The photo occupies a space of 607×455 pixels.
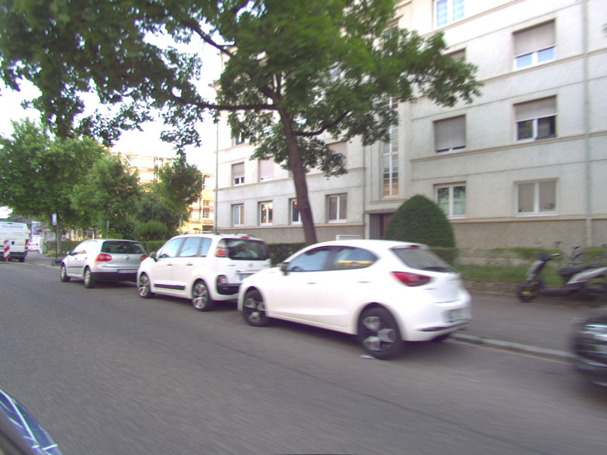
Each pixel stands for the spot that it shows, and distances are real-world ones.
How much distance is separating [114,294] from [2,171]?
25476 millimetres

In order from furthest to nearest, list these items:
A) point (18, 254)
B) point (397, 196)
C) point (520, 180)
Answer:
1. point (18, 254)
2. point (397, 196)
3. point (520, 180)

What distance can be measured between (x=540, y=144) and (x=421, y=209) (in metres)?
6.35

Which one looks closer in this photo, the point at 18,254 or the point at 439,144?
the point at 439,144

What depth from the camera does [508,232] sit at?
51.1ft

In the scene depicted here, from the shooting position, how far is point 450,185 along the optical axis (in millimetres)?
17537

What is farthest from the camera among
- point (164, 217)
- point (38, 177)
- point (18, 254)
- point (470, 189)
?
point (164, 217)

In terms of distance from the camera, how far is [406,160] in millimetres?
19065

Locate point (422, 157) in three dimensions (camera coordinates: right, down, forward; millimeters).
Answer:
(5850, -3314, 18256)

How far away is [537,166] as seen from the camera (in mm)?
14864

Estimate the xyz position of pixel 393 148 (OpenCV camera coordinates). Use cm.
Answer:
(487, -417, 2026)

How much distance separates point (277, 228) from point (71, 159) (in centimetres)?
1827

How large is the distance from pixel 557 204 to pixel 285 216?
15.3 m

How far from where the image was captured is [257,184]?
88.3 feet

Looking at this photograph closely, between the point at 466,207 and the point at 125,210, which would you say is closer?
the point at 466,207

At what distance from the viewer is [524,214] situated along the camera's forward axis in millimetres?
15341

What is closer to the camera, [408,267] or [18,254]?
[408,267]

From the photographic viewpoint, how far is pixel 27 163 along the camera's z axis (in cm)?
3012

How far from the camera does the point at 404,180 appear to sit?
19.2m

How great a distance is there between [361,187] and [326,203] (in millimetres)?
2670

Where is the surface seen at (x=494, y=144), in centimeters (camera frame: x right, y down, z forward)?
(827, -351, 1605)

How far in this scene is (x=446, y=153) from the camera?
17438 mm

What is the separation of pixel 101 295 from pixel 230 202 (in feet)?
63.1
